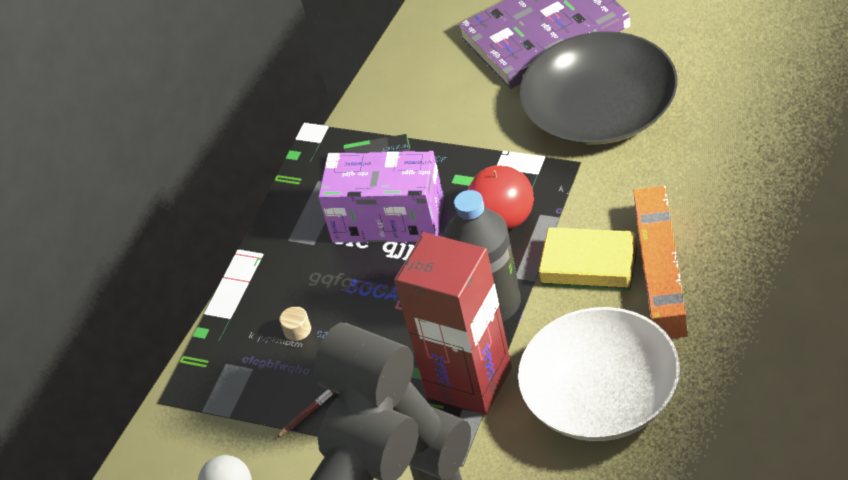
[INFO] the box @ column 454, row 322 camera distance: 1.8 m
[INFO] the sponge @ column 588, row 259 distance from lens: 2.0 m
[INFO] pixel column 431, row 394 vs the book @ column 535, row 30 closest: Pixel column 431, row 394
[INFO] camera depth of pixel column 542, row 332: 1.9 m
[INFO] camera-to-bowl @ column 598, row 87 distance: 2.2 m
